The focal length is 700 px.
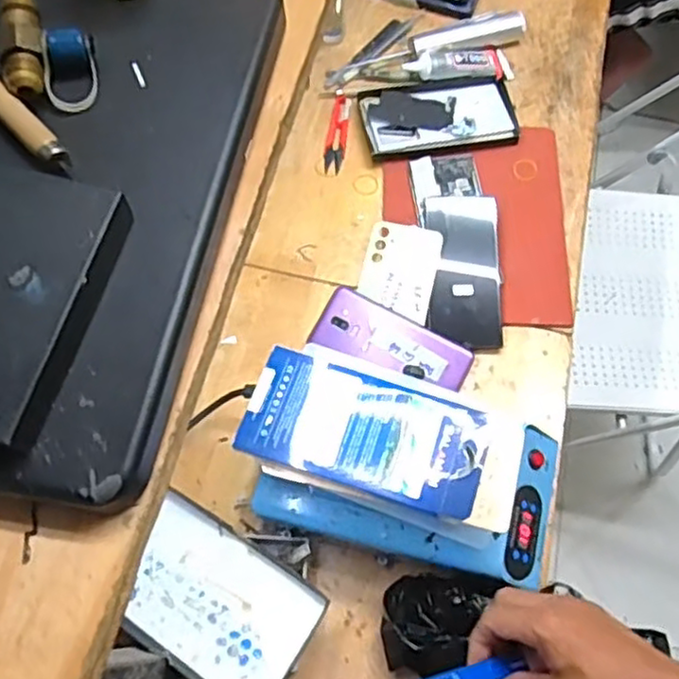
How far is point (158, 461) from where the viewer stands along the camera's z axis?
0.903 ft

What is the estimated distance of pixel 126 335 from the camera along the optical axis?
0.27 m

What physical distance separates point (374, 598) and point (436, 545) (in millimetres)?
102

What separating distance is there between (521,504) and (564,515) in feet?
2.66

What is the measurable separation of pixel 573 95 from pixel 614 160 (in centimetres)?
89.6

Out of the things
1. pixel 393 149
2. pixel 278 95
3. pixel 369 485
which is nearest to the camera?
pixel 278 95

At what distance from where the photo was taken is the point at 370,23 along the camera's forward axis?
83.6 centimetres

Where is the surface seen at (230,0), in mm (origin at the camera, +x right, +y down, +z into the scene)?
(-52, -163, 332)

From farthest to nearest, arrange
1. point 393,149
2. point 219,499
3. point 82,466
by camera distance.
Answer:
point 393,149, point 219,499, point 82,466

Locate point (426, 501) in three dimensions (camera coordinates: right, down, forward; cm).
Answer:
(6.3, 11.6, 50.5)

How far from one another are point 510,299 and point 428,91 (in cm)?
27.2

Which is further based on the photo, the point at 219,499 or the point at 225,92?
the point at 219,499

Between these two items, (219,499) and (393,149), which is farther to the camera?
(393,149)

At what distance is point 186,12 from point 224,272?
0.13 m

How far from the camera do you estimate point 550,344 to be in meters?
0.70

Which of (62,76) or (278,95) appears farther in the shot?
(278,95)

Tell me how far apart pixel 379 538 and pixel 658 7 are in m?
1.04

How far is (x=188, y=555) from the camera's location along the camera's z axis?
59.7cm

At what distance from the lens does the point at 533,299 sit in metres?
0.71

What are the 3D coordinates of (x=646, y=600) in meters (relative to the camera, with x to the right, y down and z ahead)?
(0.570, 0.483, 1.282)

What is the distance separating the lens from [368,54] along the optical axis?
82.8 cm

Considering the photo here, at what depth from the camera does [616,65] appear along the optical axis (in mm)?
1467

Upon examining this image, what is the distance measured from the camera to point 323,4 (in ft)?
1.18
